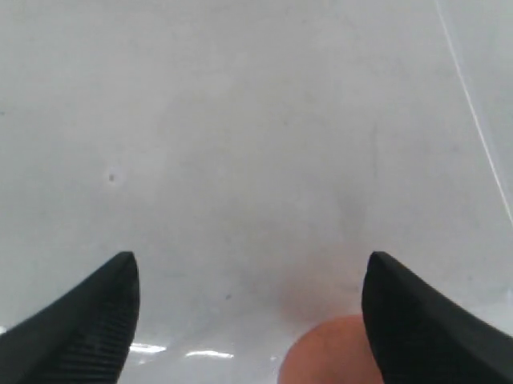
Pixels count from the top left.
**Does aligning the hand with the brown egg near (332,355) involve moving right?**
yes

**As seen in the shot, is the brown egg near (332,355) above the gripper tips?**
no

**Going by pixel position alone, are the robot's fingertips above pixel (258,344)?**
yes

